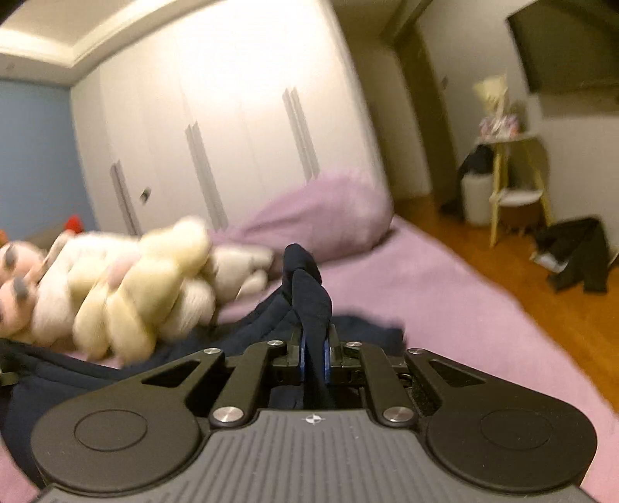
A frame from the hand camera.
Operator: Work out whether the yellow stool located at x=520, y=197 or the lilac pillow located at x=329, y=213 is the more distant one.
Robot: the yellow stool
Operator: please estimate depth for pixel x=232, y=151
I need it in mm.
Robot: 2053 mm
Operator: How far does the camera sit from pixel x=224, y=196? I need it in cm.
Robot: 216.4 cm
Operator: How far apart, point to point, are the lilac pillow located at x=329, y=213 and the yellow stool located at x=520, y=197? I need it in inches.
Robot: 61.8 in
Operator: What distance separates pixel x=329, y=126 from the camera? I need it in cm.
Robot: 199.8 cm
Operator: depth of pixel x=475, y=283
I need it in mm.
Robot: 488 mm
